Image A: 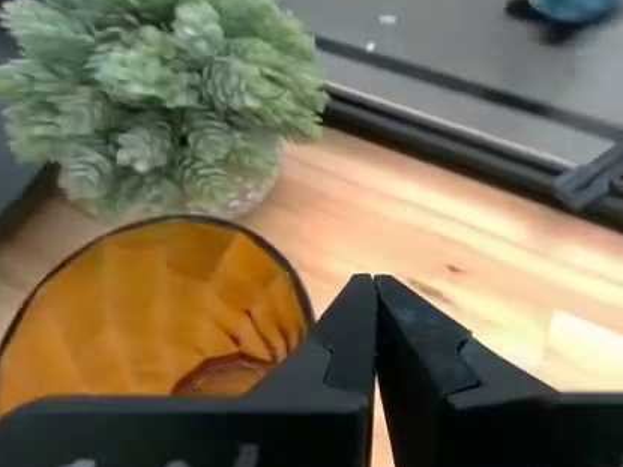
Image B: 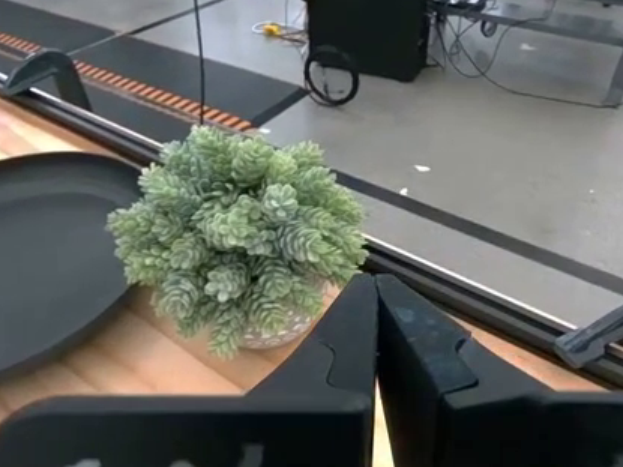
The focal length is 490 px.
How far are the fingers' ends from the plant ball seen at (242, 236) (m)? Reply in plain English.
Distance from the fingertips to the plant ball seen at (242, 236): 0.156 meters.
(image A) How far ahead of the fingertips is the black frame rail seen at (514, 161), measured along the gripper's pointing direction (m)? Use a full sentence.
The fingertips would come level with the black frame rail seen at (514, 161) after a forward move of 0.193 meters.
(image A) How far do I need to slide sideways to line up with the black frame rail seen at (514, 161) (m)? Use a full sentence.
The left/right displacement of the black frame rail seen at (514, 161) relative to the tool tip is 0.101 meters to the right.
